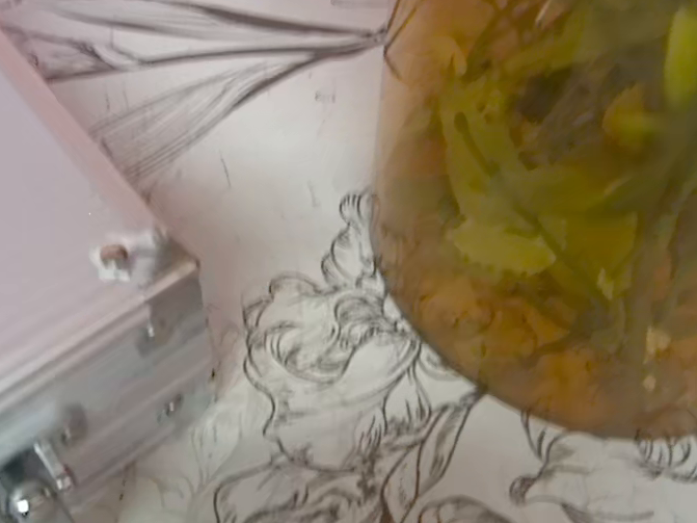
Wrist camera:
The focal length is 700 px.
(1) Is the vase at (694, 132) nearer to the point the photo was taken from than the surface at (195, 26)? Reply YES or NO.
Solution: YES
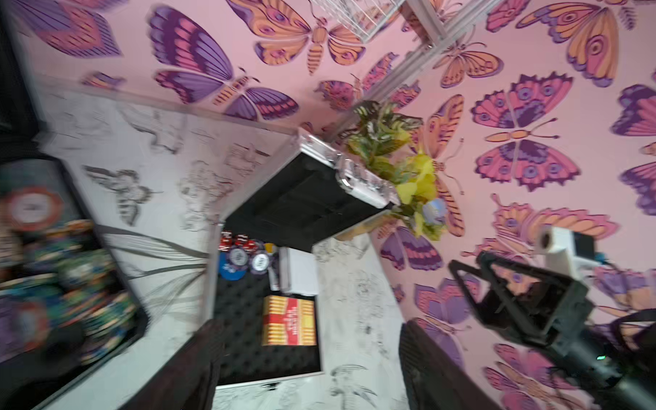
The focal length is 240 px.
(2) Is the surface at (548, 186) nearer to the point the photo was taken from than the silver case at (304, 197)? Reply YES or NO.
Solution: NO
